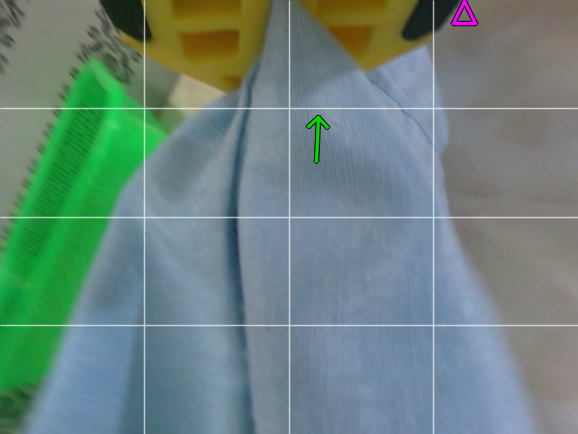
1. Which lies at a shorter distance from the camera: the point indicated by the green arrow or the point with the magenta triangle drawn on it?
point indicated by the green arrow
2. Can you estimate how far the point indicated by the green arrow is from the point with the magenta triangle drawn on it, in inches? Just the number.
7.2
